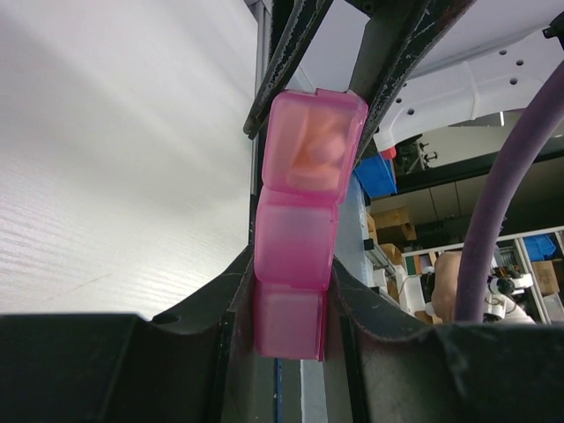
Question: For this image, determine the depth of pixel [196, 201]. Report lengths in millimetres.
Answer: About 326 mm.

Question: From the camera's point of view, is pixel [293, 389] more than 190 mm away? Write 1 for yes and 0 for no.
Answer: 1

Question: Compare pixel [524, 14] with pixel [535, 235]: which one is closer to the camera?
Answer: Pixel [524, 14].

